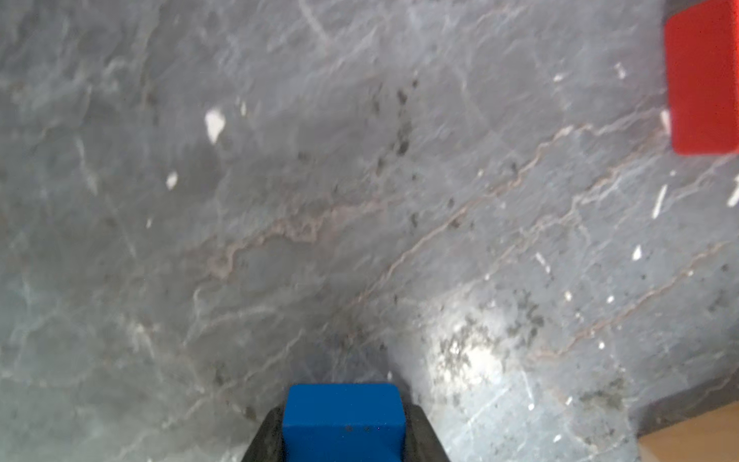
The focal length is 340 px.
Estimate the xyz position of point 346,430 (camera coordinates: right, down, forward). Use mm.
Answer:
(-6, 44, 79)

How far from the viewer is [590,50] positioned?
8.3 centimetres

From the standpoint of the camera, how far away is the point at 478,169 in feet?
0.28

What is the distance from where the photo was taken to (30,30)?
71 mm

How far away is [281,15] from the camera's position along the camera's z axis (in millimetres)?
76

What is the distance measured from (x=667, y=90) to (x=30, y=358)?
17.4cm

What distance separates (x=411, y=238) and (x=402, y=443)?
0.05 meters

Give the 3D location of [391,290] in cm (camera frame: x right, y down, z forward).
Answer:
(0.5, 1.4, 9.0)

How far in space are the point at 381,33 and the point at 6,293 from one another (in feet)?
0.37

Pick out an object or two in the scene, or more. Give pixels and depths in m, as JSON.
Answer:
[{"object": "blue cube", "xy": [343, 455], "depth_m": 0.080}]

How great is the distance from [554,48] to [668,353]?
0.08 meters

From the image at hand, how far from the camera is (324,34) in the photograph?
0.08 meters

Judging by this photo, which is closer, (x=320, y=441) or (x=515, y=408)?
(x=320, y=441)

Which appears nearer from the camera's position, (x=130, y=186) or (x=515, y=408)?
(x=130, y=186)

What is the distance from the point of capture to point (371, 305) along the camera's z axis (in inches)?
3.55

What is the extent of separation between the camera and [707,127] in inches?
3.17

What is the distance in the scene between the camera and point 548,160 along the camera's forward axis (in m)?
0.09
